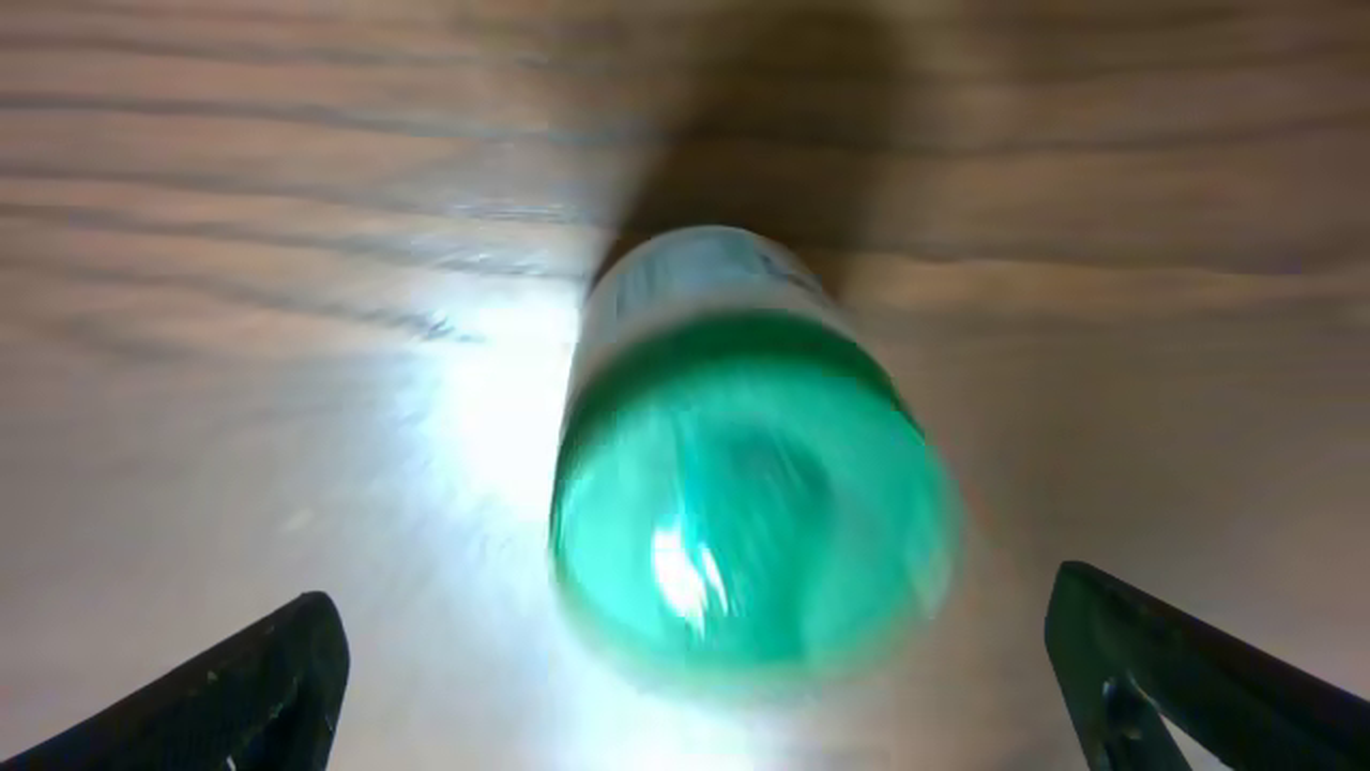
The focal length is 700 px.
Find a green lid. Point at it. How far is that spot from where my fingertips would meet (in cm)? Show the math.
Where the fingertips would meet: at (677, 637), depth ≈ 9.5 cm
Green lid: at (754, 504), depth ≈ 10.6 cm
Forward = object depth − fingertip depth = 10.6 − 9.5 = 1.1 cm
Right of the fingertips ≈ 1.2 cm
Down from the fingertips ≈ -1.6 cm
Straight-line distance = √(forward² + right² + down²) = √(1.1² + 1.2² + (-1.6)²) = 2.3 cm
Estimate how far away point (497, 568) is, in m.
0.22
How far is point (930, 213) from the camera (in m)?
0.18
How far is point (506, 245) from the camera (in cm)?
17.4
